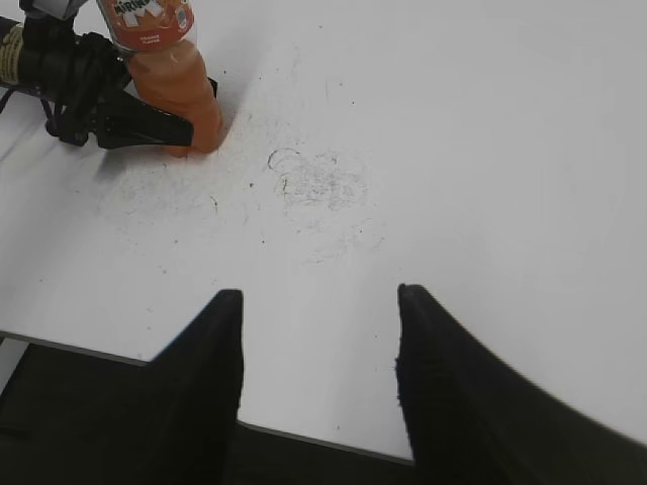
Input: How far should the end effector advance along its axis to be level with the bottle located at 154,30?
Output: 24.0 cm
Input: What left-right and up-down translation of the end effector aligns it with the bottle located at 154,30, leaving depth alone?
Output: Left by 10.0 cm; up by 5.4 cm
